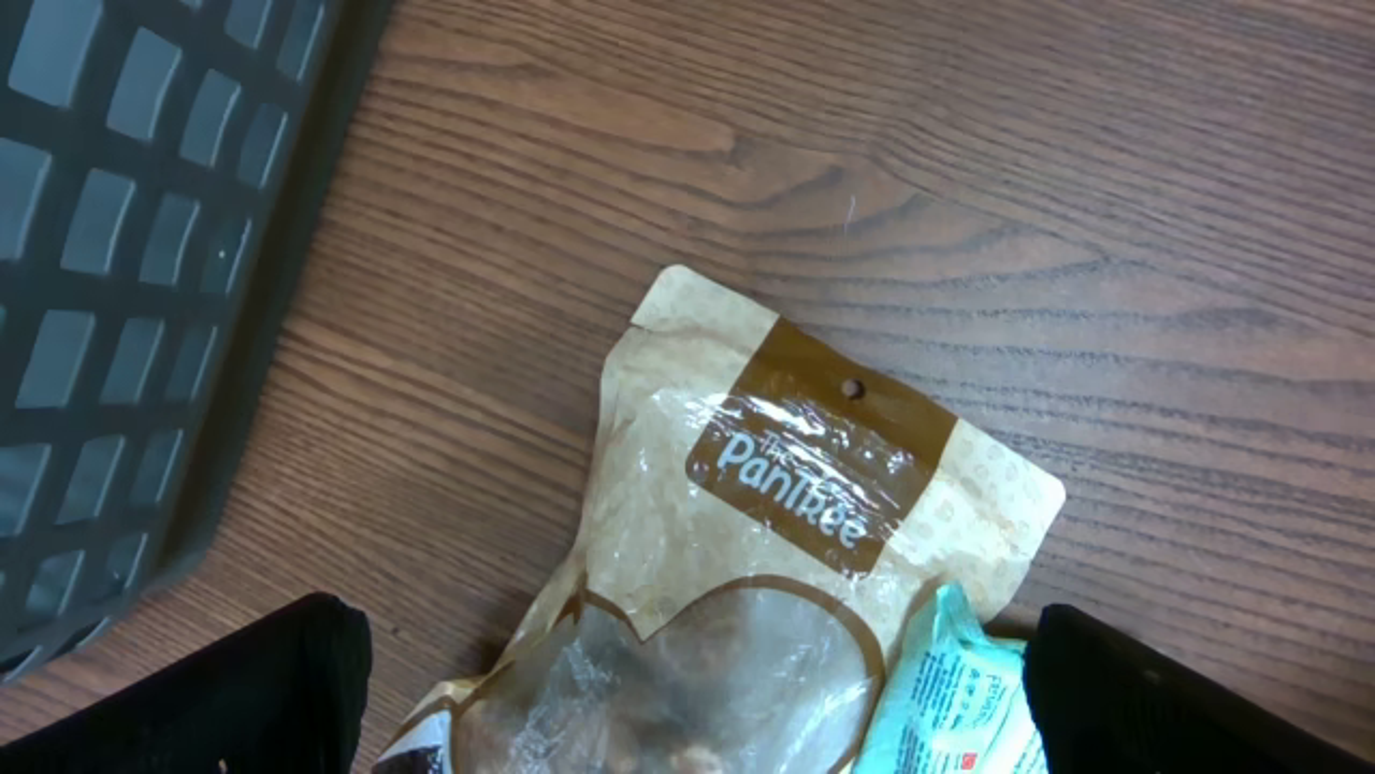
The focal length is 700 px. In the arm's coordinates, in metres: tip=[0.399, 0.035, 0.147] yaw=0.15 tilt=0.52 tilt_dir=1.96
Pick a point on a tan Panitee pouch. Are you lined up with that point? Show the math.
Tan Panitee pouch: pixel (800, 495)
Where the gripper would land: (740, 512)
Offset right in the image ≈ 0.019 m
Offset up in the image ≈ 0.005 m
Image right, in the arm's axes = (cos(yaw), sin(yaw)) = (cos(0.15), sin(0.15)) = (0.989, 0.149)
Image up, in the arm's axes = (-sin(yaw), cos(yaw)) = (-0.149, 0.989)
Move = offset right · image right + offset up · image up = 0.019 · (0.989, 0.149) + 0.005 · (-0.149, 0.989) = (0.018, 0.008) m
Target = tip + move = (0.399, 0.035) + (0.018, 0.008) = (0.417, 0.043) m
Distance to move = √(0.018² + 0.008²) = 0.01970 m
Lined up (within 0.02 m)? 0.01970 < 0.02, so yes
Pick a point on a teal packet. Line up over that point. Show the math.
Teal packet: pixel (952, 723)
Where the gripper would land: (740, 512)
Offset right in the image ≈ 0.064 m
Offset up in the image ≈ -0.060 m
Image right, in the arm's axes = (cos(yaw), sin(yaw)) = (cos(0.15), sin(0.15)) = (0.989, 0.149)
Image up, in the arm's axes = (-sin(yaw), cos(yaw)) = (-0.149, 0.989)
Move = offset right · image right + offset up · image up = 0.064 · (0.989, 0.149) + (-0.060) · (-0.149, 0.989) = (0.072, -0.050) m
Target = tip + move = (0.399, 0.035) + (0.072, -0.050) = (0.471, -0.015) m
Distance to move = √(0.072² + (-0.050)²) = 0.088 m
Lined up already (within 0.02 m)? 0.088 ≥ 0.02, so no
